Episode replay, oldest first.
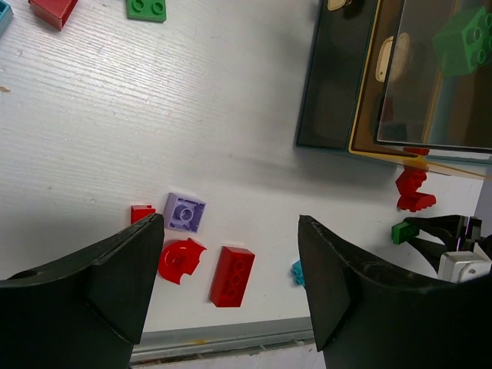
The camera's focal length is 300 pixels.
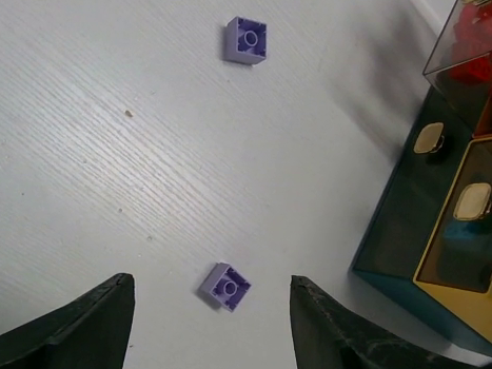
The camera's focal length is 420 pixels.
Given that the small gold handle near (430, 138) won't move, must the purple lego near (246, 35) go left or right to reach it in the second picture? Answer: right
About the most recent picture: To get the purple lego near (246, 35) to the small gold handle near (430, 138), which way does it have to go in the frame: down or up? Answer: down
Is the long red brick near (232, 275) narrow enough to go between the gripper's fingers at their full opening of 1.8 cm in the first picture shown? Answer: no
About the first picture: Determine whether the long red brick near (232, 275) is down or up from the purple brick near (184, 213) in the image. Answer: down
